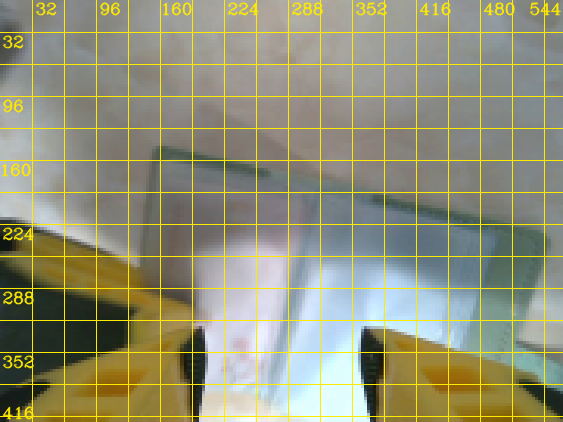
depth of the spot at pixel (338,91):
5.2 inches.
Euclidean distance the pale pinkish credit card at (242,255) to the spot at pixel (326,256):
1.4 inches.
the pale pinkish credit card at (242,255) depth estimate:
5.8 inches.
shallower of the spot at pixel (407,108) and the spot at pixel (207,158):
The spot at pixel (407,108).
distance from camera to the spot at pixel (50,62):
7.2 inches.
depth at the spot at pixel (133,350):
3.0 inches.
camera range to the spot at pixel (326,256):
5.3 inches.
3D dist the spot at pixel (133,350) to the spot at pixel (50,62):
7.1 inches.
